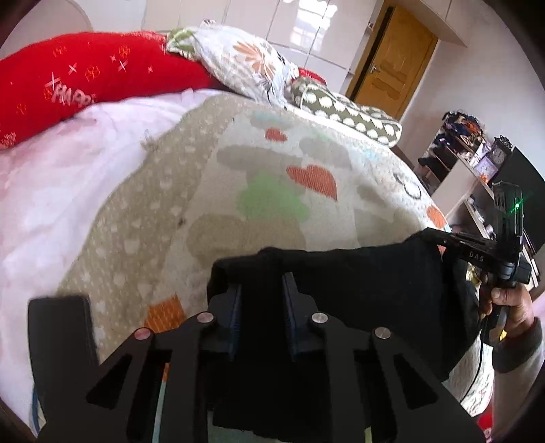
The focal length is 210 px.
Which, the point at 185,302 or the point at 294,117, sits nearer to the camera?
the point at 185,302

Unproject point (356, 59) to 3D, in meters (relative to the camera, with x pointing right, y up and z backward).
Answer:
(1.166, 2.032, -1.811)

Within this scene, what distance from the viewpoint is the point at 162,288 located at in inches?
6.29

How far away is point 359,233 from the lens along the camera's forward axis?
0.274 m

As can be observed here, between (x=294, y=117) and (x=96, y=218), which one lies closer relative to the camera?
(x=96, y=218)

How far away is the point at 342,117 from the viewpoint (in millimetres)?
571

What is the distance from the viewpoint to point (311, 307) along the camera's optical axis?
0.087 meters

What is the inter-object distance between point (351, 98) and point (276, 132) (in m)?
2.589

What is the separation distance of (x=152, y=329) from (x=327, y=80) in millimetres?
2233

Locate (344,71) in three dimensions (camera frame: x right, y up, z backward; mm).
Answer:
(814, 1495, -1547)

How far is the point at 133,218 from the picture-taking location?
0.630ft

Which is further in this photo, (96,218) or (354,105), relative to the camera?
(354,105)

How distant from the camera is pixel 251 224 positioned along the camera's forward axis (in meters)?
0.235

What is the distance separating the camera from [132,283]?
0.502 ft

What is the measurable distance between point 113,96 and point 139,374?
555 mm

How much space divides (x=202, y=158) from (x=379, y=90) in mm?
2908

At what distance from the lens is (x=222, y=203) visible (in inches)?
9.57
